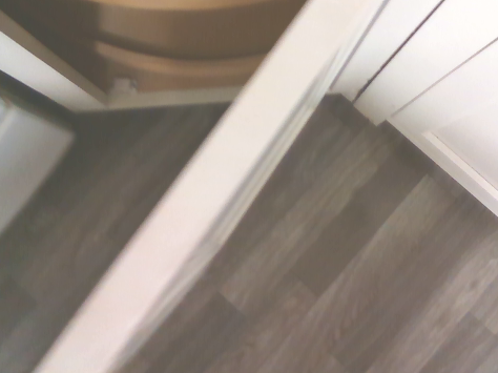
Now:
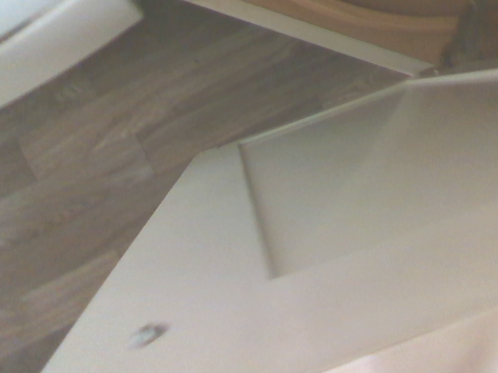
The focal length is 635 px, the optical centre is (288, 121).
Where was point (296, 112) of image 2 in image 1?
hidden
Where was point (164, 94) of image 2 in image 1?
[118, 191]
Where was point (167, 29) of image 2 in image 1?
[102, 139]
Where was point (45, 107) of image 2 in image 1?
[25, 240]
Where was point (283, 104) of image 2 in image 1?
hidden
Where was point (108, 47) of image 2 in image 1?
[60, 172]
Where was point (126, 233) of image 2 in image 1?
hidden
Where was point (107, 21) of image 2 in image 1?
[39, 146]
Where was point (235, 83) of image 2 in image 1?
[173, 160]
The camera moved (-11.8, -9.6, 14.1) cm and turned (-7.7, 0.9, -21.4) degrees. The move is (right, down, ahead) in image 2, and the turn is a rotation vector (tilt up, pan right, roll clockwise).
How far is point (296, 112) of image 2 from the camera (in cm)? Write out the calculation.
Same point in image 1: hidden, so can't triangulate
Depth ≈ 93.7 cm
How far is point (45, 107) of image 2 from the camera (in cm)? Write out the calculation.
Same point in image 1: (25, 240)
Lens distortion: small
Corrected for the turn = (25, 240) rotated by (7.7, -0.9, 21.4) degrees = (5, 50)
Parallax in y = 50 − 107 = -57 px
Pixels from centre = 50 − 121 = -71 px
Depth = (focal length × move down − pixels from centre × move ahead) ÷ parallax = (635 × (-9.6) − (-71) × 14.1) ÷ (-57) = (-6096 − (-1001.1)) ÷ (-57) = -5094.9 ÷ (-57) = 89.4 cm
